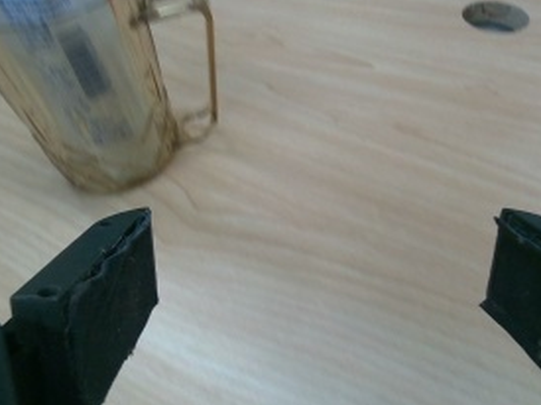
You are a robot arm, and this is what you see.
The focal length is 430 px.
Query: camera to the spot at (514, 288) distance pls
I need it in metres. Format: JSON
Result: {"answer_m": 0.087}
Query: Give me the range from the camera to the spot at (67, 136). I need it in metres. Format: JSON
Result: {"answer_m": 0.202}
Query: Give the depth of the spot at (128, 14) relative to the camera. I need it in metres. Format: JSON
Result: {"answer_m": 0.188}
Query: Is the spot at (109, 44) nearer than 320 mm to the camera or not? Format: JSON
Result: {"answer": true}
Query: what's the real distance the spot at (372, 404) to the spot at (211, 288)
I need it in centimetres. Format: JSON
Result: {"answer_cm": 8.4}
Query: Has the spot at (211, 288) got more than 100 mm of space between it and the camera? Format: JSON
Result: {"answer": true}
